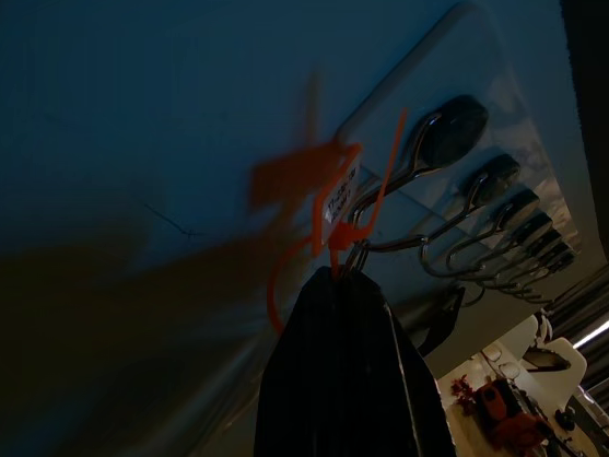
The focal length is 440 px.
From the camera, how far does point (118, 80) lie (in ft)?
0.200

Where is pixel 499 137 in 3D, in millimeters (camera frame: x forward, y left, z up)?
(120, -53, 25)

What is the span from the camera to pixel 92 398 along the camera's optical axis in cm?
11.0

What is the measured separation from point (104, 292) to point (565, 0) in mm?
114

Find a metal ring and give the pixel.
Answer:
(359, 256)

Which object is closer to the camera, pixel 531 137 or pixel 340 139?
pixel 340 139

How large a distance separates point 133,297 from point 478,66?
0.292ft

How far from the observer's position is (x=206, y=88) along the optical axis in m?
0.068

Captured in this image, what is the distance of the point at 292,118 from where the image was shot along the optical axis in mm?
81

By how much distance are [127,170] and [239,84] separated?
0.076 ft

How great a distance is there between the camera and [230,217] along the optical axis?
0.092m

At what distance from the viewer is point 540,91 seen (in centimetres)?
11.3

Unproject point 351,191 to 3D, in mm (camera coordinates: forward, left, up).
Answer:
(104, -11, 9)

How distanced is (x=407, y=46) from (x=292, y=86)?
0.94 inches

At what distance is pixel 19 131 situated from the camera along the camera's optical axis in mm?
59

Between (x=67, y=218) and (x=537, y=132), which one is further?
(x=537, y=132)

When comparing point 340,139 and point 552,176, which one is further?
point 552,176

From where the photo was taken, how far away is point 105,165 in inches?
2.72
